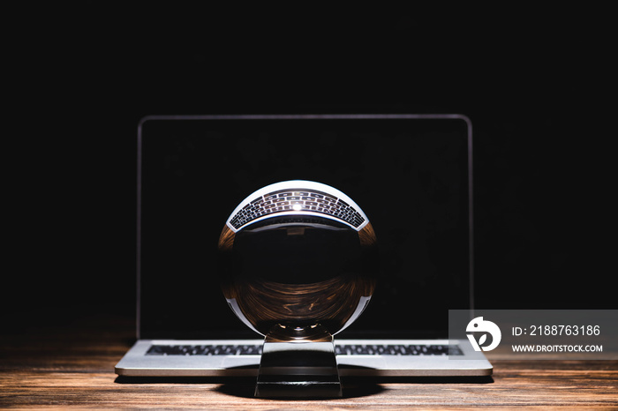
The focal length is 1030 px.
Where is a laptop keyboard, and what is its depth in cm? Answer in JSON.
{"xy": [339, 349], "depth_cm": 87.4}
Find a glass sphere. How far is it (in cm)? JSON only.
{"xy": [298, 258], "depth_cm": 76.2}
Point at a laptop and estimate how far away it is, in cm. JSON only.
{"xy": [341, 160], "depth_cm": 95.7}
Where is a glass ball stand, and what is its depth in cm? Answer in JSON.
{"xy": [298, 363], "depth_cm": 78.3}
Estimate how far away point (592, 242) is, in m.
1.169
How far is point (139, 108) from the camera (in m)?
1.228
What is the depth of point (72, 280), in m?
1.243
